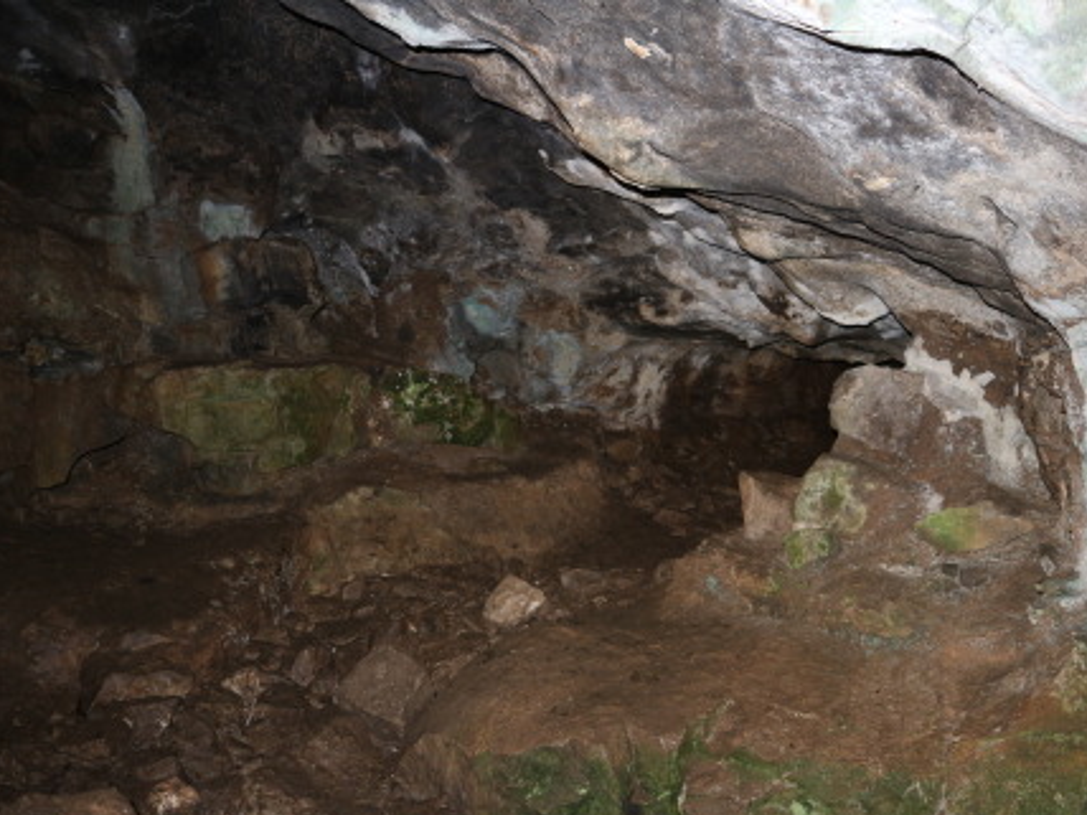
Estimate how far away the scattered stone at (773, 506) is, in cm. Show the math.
Opposite edges: (765, 471), (765, 539)
True span ~ 28.5 cm
Apparent span = 539 - 471 = 68 px
Focal length ~ 980 px
Distance = focal length * true span / apparent span = 980 * 28.5 / 68 = 410.7 cm
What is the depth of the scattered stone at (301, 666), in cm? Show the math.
Opposite edges: (315, 647), (296, 685)
True span ~ 17.6 cm
Apparent span = sqrt((315 - 296)**2 + (685 - 647)**2) = 42 px
Distance = focal length * true span / apparent span = 980 * 17.6 / 42 = 410.7 cm
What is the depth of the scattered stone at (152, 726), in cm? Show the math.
Opposite edges: (122, 718), (173, 717)
True span ~ 19.1 cm
Apparent span = sqrt((173 - 122)**2 + (718 - 717)**2) = 51 px
Distance = focal length * true span / apparent span = 980 * 19.1 / 51 = 367.0 cm
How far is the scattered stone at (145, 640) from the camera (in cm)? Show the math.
Opposite edges: (119, 647), (170, 638)
True span ~ 21.6 cm
Apparent span = sqrt((170 - 119)**2 + (647 - 638)**2) = 52 px
Distance = focal length * true span / apparent span = 980 * 21.6 / 52 = 407.1 cm
